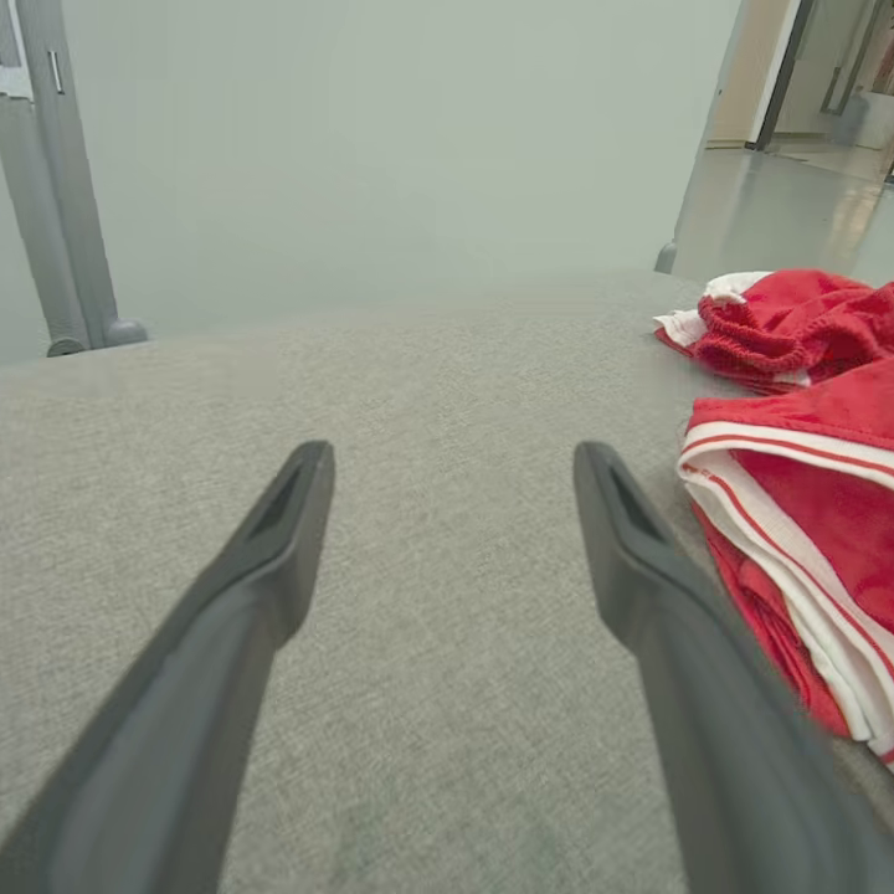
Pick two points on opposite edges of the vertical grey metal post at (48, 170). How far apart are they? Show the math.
Actual span ≈ 7.4 cm
Endpoints: (6, 182), (87, 161)
Span in the image = √((87 - 6)² + (182 - 161)²) = 84 px
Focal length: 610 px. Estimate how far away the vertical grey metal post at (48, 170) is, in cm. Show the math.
Depth = focal length × actual span / span in the image = 610 × 7.4 / 84 = 53.7 cm
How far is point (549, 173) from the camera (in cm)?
92.3
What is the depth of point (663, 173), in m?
1.068
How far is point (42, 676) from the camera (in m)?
0.177
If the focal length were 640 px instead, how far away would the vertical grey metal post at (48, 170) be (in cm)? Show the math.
Depth = focal length × actual span / span in the image = 640 × 7.4 / 84 = 56.4 cm
